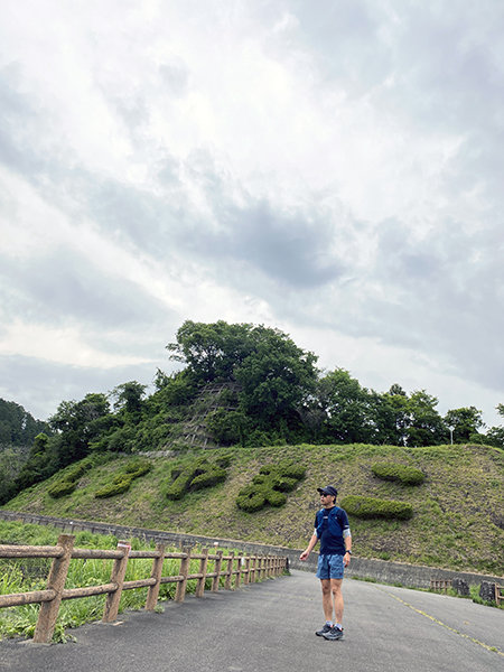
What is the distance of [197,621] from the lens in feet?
19.8

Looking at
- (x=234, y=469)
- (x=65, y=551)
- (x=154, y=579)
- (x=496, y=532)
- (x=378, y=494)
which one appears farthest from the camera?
(x=234, y=469)

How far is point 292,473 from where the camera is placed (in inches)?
1291

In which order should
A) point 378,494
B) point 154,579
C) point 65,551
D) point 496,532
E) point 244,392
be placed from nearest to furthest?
point 65,551, point 154,579, point 496,532, point 378,494, point 244,392

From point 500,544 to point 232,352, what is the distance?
40444mm

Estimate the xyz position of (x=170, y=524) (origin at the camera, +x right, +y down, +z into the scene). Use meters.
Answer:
(-5.38, 12.50, 31.00)

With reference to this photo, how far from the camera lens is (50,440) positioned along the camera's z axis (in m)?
53.0

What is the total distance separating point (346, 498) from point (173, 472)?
15.3m

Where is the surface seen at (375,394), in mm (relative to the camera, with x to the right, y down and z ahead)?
(14183, 6739, 53656)

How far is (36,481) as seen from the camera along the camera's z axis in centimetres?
4934

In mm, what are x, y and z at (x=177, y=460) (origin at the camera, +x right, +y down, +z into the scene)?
(-6537, 10961, 41094)

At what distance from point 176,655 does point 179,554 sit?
3301mm

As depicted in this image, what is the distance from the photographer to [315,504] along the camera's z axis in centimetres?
2941

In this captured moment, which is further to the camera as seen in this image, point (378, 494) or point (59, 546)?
point (378, 494)

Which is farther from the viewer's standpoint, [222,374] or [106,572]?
[222,374]

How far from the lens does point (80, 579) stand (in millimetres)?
6941

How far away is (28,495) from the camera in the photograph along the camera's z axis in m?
45.0

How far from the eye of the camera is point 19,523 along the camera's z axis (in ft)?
92.0

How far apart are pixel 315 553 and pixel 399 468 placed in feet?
28.6

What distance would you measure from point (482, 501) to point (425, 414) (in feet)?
99.9

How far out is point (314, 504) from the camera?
29438 mm

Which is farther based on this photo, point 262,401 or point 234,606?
point 262,401

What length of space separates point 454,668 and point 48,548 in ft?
14.0
